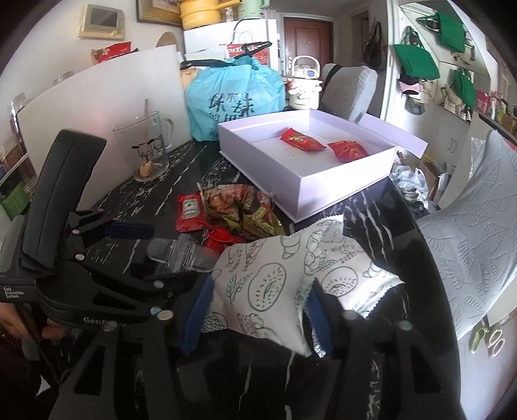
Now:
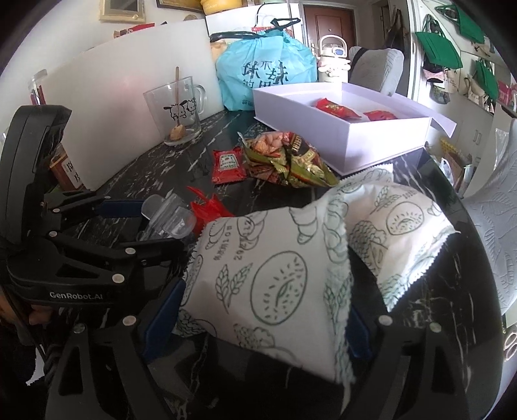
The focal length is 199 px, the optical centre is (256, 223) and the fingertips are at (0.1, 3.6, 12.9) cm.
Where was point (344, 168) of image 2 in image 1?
[297, 215]
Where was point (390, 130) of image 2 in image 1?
[348, 172]
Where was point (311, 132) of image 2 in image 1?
[267, 178]
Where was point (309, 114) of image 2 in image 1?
[265, 161]
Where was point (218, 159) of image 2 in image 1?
[182, 204]
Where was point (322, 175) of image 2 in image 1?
[271, 231]
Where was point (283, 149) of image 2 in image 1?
[236, 205]
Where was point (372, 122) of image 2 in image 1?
[328, 168]
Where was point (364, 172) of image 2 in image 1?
[313, 225]
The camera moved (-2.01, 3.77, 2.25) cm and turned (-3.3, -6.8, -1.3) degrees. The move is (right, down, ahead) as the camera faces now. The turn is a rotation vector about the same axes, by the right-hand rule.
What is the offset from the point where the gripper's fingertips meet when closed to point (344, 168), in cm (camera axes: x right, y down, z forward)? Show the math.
Same point in image 1: (297, 215)
Lens distortion: too large to triangulate
Estimated depth ≈ 18.6 cm
Right of the camera ≈ 9.1 cm
Down from the camera ≈ -5.8 cm
Offset = (right, down, depth) - fingertips = (9.1, -5.8, 18.6) - (0.1, 3.6, 12.9) = (9.0, -9.4, 5.7) cm
Between the fingers? no
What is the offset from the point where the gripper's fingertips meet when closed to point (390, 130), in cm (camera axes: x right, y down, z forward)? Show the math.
Same point in image 1: (348, 172)
Lens distortion: too large to triangulate
Estimated depth ≈ 17.2 cm
Right of the camera ≈ 15.6 cm
Down from the camera ≈ -10.9 cm
Offset = (right, down, depth) - fingertips = (15.6, -10.9, 17.2) - (0.1, 3.6, 12.9) = (15.5, -14.5, 4.3) cm
Between the fingers? no
